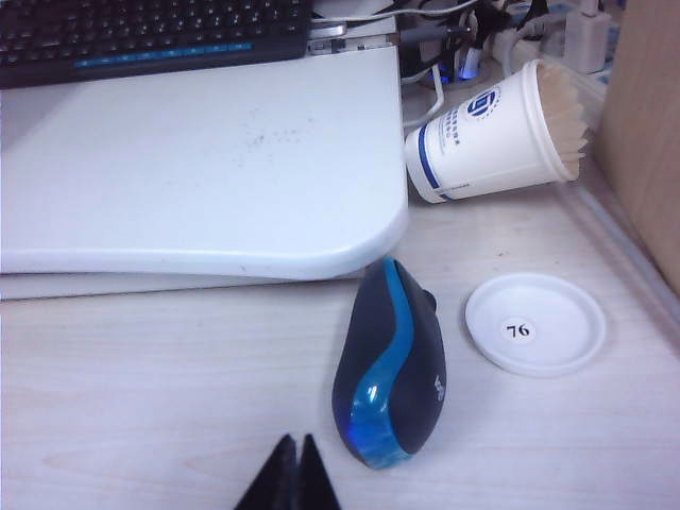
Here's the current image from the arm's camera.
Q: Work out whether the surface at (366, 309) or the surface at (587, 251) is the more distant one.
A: The surface at (587, 251)
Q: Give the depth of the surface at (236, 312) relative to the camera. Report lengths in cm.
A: 30.0 cm
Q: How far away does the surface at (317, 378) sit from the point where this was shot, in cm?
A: 25.9 cm
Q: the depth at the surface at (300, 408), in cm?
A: 24.7 cm
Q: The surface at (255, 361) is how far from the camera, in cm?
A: 27.2 cm
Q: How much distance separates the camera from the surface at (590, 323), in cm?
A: 26.1 cm
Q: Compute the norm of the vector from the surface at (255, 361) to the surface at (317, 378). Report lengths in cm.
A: 3.8 cm
